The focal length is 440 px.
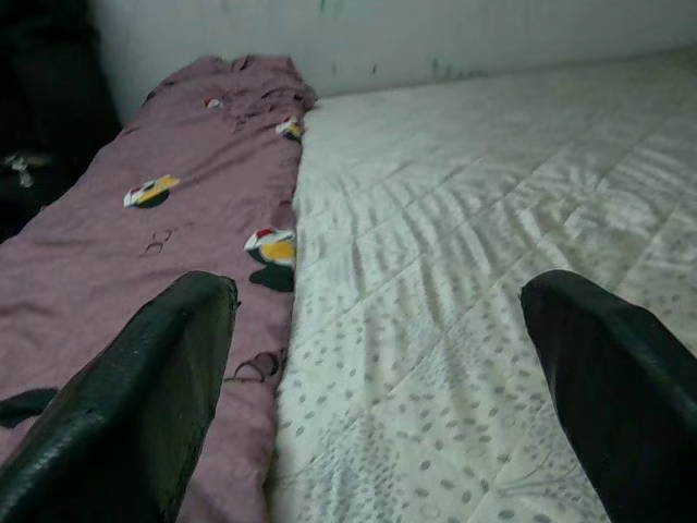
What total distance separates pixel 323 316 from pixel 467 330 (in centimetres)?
13.4

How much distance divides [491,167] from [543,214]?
17.3 cm

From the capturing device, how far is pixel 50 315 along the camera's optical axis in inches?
17.32

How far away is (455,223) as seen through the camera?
555mm

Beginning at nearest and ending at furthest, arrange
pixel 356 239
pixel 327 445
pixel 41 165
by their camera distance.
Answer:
pixel 327 445, pixel 356 239, pixel 41 165

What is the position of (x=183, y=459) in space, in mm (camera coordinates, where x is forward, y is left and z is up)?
(74, 28, -34)

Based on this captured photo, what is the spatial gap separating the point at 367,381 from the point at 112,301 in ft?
0.916

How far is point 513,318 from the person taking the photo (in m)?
0.388

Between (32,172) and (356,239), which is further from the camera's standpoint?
(32,172)

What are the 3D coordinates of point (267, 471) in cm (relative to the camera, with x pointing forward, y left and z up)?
(27.0, 5.0, -13.2)

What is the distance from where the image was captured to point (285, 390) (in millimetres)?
350

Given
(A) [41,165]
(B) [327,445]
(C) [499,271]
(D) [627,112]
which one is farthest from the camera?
(A) [41,165]

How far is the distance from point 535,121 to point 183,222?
69.3 centimetres

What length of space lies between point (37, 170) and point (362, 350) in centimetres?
105.5

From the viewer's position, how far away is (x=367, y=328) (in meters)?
0.401

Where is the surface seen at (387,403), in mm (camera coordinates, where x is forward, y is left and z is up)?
(326, -28, -109)

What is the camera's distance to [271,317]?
0.400m

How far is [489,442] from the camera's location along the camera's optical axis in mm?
288

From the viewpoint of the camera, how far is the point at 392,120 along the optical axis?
101.4 cm

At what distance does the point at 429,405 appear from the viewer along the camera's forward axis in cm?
31.9

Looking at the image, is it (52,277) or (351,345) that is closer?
(351,345)

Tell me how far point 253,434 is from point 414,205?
40.8cm

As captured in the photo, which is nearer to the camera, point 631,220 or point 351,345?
point 351,345
